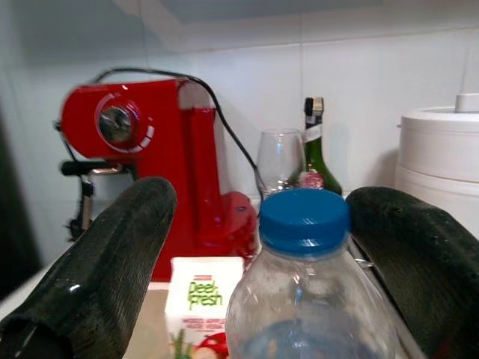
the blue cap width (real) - 3 centimeters
